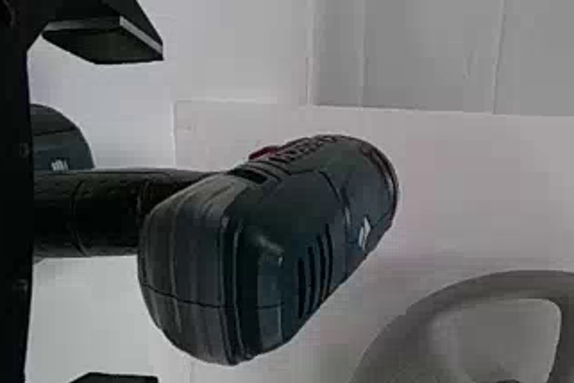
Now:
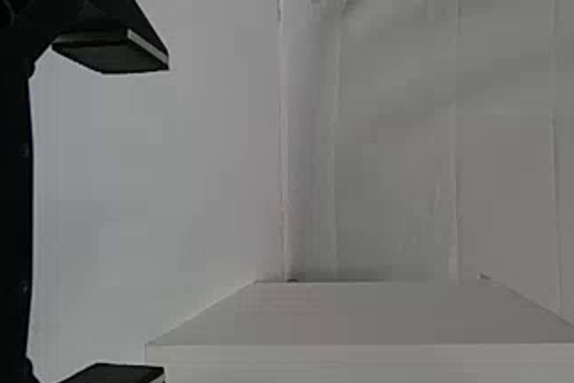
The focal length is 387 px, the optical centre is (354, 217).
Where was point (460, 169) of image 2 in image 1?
[508, 18]
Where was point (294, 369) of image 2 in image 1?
[337, 133]
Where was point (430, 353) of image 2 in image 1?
[491, 123]
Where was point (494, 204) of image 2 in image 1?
[539, 63]
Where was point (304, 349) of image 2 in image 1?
[351, 111]
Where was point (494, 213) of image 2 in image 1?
[537, 73]
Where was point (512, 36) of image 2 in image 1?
out of view
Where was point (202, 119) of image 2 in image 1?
out of view
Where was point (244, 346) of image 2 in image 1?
[283, 104]
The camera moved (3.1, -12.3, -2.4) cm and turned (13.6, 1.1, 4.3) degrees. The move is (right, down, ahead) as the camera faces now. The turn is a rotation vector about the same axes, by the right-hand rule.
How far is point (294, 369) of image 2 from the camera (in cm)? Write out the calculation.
Match in image 1: (337, 133)
Lens distortion: small
With the camera's turn undone = (337, 133) rotated by (-13.6, -1.1, -4.3) degrees = (327, 228)
Parallax in y = 228 − 369 = -141 px
Pixels from centre = 228 − 217 = 11 px
Depth = (focal length × move down − pixels from centre × move ahead) / parallax = (387 × (-12.3) − 11 × (-2.4)) / (-141) = (-4760.1 − (-26.4)) / (-141) = -4733.7 / (-141) = 33.6 cm
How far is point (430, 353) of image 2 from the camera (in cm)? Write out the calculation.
Match in image 1: (491, 123)
Lens distortion: small
With the camera's turn undone = (491, 123) rotated by (-13.6, -1.1, -4.3) degrees = (475, 208)
Parallax in y = 208 − 353 = -145 px
Pixels from centre = 208 − 217 = -9 px
Depth = (focal length × move down − pixels from centre × move ahead) / parallax = (387 × (-12.3) − (-9) × (-2.4)) / (-145) = (-4760.1 − 21.6) / (-145) = -4781.7 / (-145) = 33.0 cm
